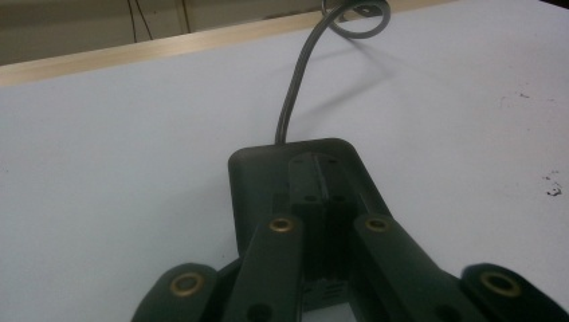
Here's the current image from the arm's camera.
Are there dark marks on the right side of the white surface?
Yes, a few small dark marks are visible there.
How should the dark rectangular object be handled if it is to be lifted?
It should be gripped by its body rather than pulled by its attached cable.
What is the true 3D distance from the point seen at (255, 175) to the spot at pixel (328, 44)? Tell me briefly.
About 28.7 cm, straight-line.
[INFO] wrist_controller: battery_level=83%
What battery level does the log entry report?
The log entry reports a battery level of 83%.
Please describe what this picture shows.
The picture shows a dark gripper above a dark, rounded rectangular object with a grey cable, resting on a white surface with a pale wooden strip along its far edge.
